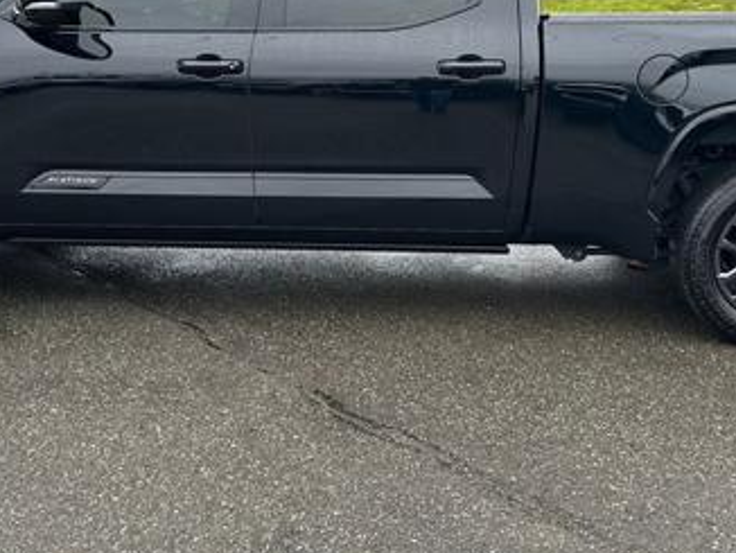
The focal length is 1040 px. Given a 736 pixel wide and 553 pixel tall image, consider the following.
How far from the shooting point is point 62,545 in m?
2.99

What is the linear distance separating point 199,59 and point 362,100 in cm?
74

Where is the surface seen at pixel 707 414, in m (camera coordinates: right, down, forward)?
(1.28, 0.51, 3.95)

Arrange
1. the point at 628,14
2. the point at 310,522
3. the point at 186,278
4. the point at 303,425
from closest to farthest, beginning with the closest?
the point at 310,522 → the point at 303,425 → the point at 628,14 → the point at 186,278

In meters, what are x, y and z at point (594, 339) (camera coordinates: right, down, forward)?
(1.04, 0.29, 4.80)

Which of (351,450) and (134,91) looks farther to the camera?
(134,91)

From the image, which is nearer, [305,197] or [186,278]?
[305,197]

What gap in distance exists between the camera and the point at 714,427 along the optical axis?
3.83 meters

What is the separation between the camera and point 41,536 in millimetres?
3028

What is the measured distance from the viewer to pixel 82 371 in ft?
14.0

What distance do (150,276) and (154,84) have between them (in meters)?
1.46

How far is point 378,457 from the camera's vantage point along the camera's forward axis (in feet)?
11.6

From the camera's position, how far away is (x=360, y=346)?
15.2ft

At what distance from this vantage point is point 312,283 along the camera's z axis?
18.4 ft

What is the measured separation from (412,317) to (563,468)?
1696mm

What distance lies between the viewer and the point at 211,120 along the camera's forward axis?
457 cm

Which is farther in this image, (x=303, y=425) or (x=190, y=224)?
(x=190, y=224)

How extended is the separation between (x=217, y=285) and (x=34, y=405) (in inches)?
67.6

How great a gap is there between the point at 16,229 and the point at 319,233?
1409 millimetres

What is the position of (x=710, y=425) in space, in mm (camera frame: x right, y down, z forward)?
(1254, 542, 3848)

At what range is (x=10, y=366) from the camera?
433 centimetres

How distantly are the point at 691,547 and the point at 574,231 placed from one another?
1887mm

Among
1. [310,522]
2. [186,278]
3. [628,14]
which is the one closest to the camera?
[310,522]
